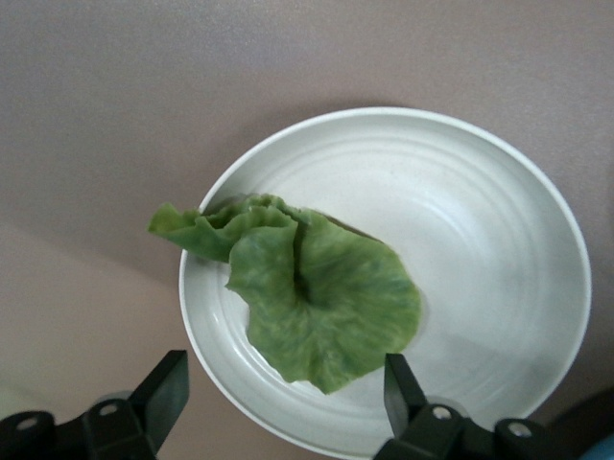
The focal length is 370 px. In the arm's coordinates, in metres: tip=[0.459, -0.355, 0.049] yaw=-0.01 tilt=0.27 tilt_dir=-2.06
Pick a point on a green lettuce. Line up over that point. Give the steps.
Green lettuce: pixel (331, 296)
Where the gripper would land: (299, 326)
Gap right in the picture ≈ 0.017 m
Gap up in the picture ≈ 0.017 m
Picture right, in the arm's axes = (cos(yaw), sin(yaw)) = (cos(-0.01), sin(-0.01)) = (1.000, -0.010)
Picture up, in the arm's axes = (-sin(yaw), cos(yaw)) = (0.010, 1.000)
Move = gap right × picture right + gap up × picture up = 0.017 × (1.000, -0.010) + 0.017 × (0.010, 1.000) = (0.017, 0.017) m
Target = tip + move = (0.459, -0.355) + (0.017, 0.017) = (0.476, -0.338) m
Length of the move = √(0.017² + 0.017²) = 0.024 m
Lined up already (within 0.02 m)? 0.024 ≥ 0.02, so no
